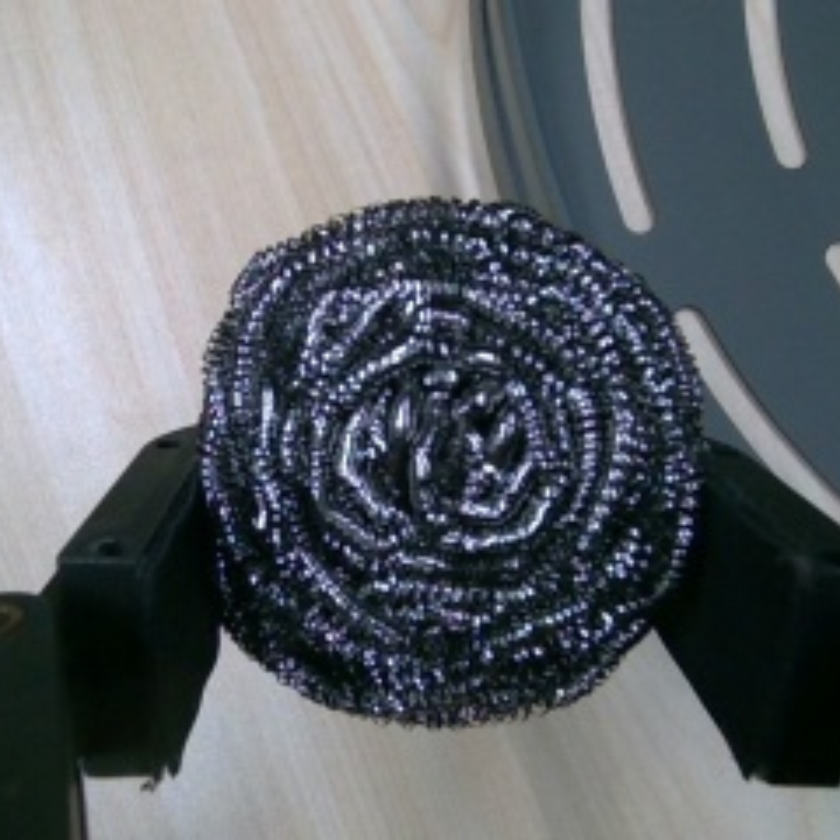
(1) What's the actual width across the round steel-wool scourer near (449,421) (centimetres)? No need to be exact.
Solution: Maybe 5 centimetres.
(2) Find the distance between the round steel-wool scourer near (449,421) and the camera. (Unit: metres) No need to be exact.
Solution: The camera is 0.07 metres from the round steel-wool scourer near (449,421).
